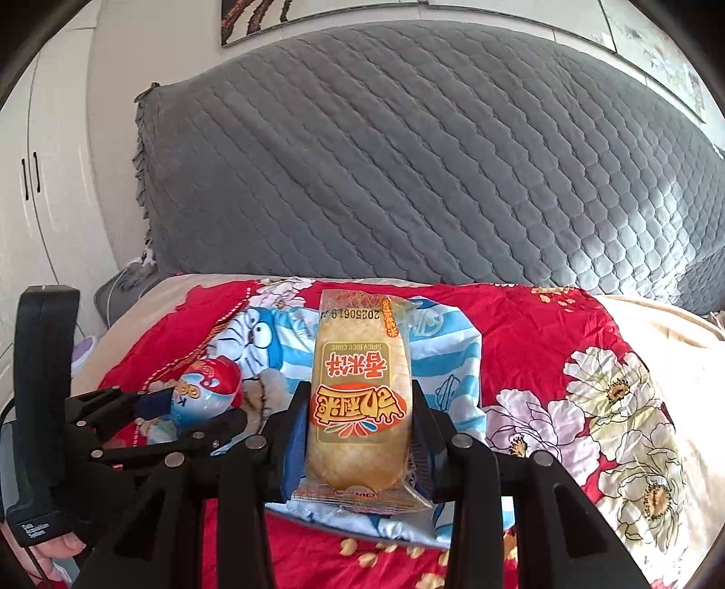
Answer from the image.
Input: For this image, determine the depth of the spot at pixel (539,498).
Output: 4.7 cm
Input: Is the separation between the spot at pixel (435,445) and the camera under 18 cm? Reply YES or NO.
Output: YES
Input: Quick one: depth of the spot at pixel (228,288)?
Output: 49.3 cm
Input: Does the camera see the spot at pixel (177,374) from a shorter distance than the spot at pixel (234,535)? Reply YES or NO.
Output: NO
